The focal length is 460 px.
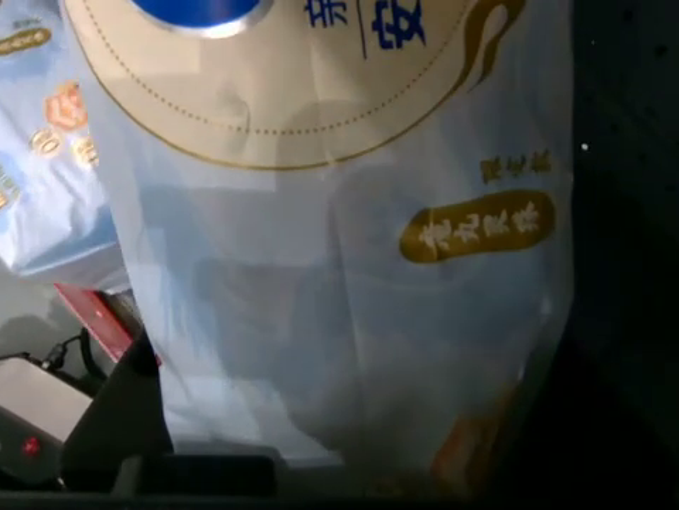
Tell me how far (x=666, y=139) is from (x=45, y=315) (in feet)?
4.00

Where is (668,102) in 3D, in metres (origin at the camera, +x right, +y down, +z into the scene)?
(0.172, -0.080, 0.267)

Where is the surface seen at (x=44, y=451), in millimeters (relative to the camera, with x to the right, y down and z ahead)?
(-532, 353, 810)

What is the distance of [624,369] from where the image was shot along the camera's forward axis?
319mm

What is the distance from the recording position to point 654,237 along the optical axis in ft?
1.04

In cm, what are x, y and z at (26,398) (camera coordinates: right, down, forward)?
(-56.8, 26.1, 81.2)

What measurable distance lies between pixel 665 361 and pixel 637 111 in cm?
15.9

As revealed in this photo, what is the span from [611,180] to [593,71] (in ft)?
0.23

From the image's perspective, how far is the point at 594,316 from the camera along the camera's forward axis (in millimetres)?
321

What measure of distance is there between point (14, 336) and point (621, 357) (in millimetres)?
1216

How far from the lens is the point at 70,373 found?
964 millimetres

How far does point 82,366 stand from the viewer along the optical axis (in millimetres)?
977

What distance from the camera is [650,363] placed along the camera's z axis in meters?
0.32

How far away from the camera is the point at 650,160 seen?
0.29 meters

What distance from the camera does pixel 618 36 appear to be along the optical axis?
0.861 feet

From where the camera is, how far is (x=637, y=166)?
0.30 meters
